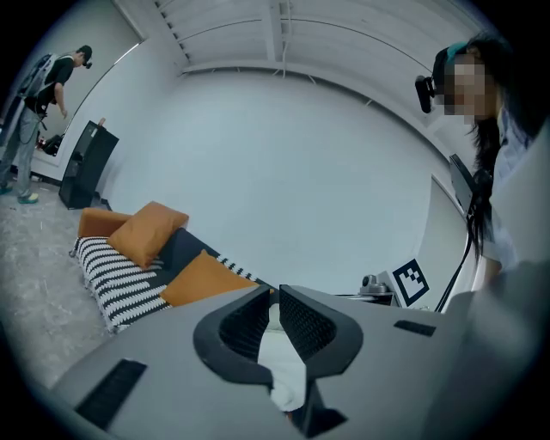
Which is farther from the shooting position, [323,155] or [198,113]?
[198,113]

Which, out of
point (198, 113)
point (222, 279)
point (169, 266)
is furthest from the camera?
point (198, 113)

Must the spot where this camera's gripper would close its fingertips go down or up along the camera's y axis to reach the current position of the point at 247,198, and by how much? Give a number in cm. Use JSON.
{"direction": "up", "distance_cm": 23.1}

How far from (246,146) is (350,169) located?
2.902 ft

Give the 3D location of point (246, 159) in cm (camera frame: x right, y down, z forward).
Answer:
(-25.0, -51.3, 99.3)

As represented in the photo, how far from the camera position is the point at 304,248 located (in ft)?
2.865

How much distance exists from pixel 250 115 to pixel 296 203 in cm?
101.2

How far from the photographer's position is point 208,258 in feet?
2.494

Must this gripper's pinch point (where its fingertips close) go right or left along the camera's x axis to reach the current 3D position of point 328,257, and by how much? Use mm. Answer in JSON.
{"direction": "right", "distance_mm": 354}

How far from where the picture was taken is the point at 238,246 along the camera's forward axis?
904 millimetres

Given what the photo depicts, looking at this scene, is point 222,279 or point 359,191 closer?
point 222,279

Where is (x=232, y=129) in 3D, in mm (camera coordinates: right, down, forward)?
(-420, -881, 1051)

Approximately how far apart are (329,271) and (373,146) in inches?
46.38

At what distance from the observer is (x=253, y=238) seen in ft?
2.968

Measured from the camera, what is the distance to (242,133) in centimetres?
103.4

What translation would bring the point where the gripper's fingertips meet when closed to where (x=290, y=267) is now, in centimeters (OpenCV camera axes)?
(8.4, 26.3, 75.3)

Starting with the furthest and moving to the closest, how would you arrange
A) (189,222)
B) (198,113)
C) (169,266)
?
1. (198,113)
2. (189,222)
3. (169,266)

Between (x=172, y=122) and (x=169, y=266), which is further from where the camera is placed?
(x=172, y=122)

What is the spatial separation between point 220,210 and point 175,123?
4.692 feet

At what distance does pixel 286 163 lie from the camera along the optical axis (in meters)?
0.962

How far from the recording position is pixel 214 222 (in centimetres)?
94.1

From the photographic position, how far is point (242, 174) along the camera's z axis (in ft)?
3.201

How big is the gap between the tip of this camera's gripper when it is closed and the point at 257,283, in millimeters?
797

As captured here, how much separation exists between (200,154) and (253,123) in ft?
1.894

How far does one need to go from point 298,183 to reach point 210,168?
0.750 meters

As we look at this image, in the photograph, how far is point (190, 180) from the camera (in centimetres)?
100.5

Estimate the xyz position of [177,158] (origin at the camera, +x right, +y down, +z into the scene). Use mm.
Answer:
(-1005, -643, 1056)
